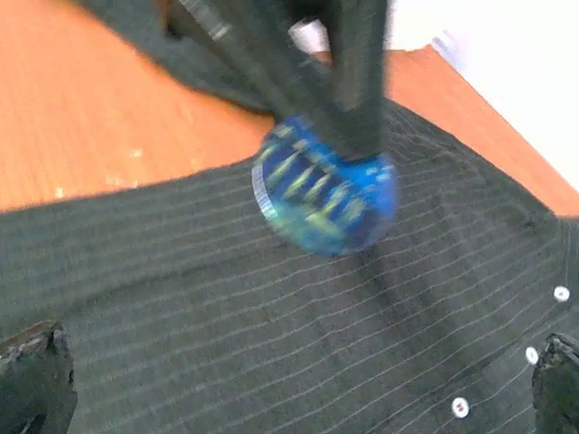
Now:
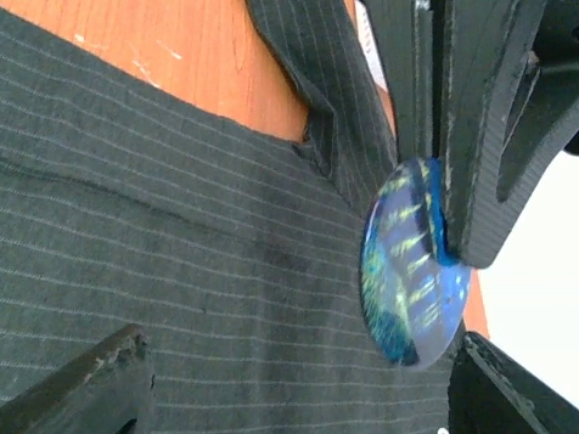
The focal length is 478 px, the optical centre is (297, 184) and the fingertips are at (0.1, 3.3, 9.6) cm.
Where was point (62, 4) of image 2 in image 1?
[33, 178]
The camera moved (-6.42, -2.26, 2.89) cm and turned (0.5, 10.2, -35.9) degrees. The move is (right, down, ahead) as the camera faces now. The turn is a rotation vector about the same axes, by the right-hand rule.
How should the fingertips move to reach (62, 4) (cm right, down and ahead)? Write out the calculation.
Match in image 1: (33, 178)
Lens distortion: small
Corrected for the turn = (33, 178) rotated by (-0.5, -10.2, 35.9) degrees = (-23, -18)
Shift in x = -23 - 62 = -85 px
Pixels from centre = -23 - 297 = -320 px
Depth = (focal length * move right - pixels from centre * move ahead) / shift = (478 * (-6.42) - (-320) * 2.89) / (-85) = (-3068.76 - (-924.8)) / (-85) = -2143.96 / (-85) = 25.2 cm
Right of the camera: about -12.5 cm
Down from the camera: about -9.7 cm
Offset = (right, down, depth) - fingertips = (-12.5, -9.7, 25.2) - (0.1, 3.3, 9.6) = (-12.6, -13.0, 15.6) cm
Between the fingers? no
